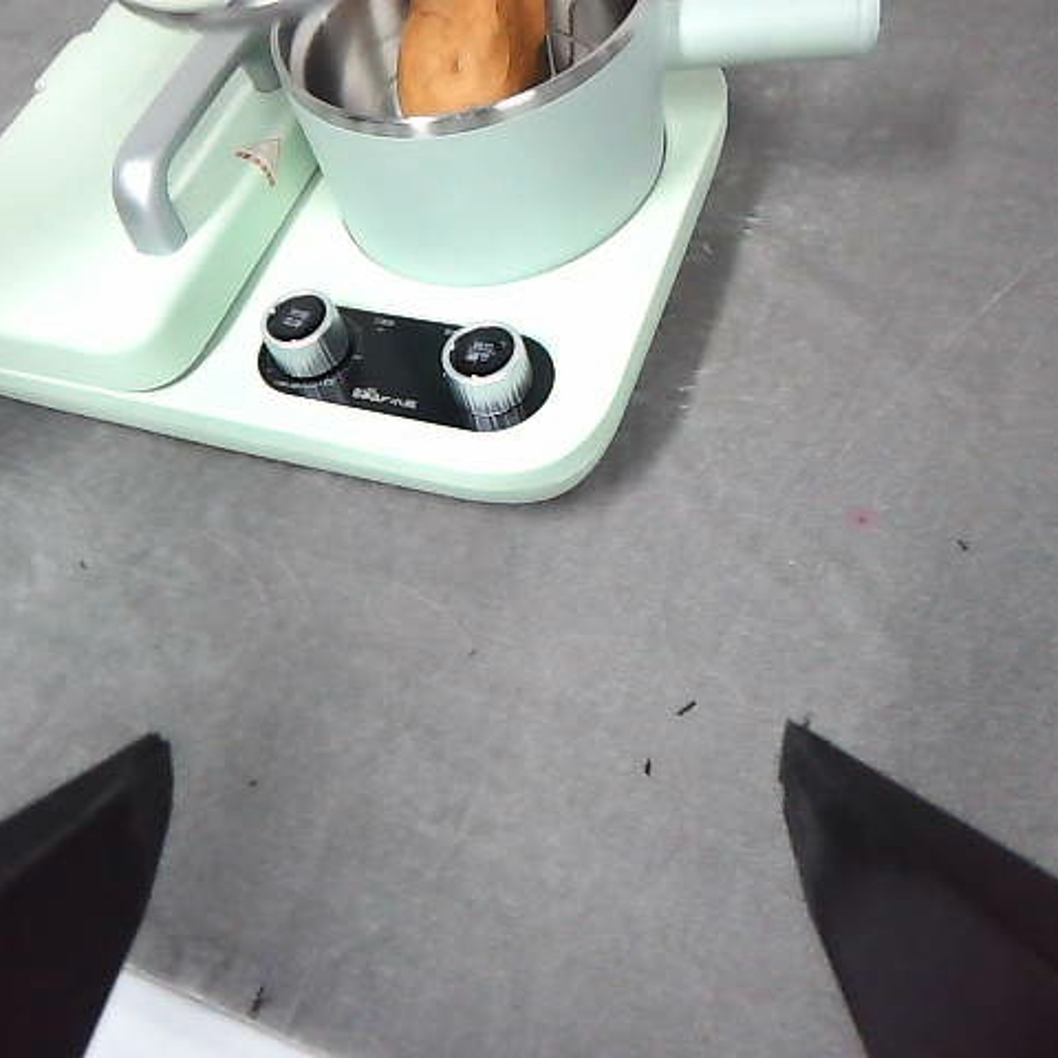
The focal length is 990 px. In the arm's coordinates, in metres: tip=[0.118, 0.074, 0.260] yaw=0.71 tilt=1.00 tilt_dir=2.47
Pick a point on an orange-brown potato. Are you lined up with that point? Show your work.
Orange-brown potato: at (470, 54)
Where the gripper would land, going straight down: (678, 1044)
Error right in the picture ~ -0.031 m
Error up in the picture ~ 0.330 m
Picture right, in the arm's axes = (cos(yaw), sin(yaw)) = (cos(0.71), sin(0.71)) = (0.758, 0.652)
Picture up, in the arm's axes = (-sin(yaw), cos(yaw)) = (-0.652, 0.758)
Move = error right * picture right + error up * picture up = -0.031 * (0.758, 0.652) + 0.330 * (-0.652, 0.758) = (-0.239, 0.230) m
Target = tip + move = (0.118, 0.074) + (-0.239, 0.230) = (-0.121, 0.304) m
Length of the move = sqrt((-0.239)**2 + 0.230**2) = 0.332 m
Lined up (within 0.02 m)? 0.332 >= 0.02, so no
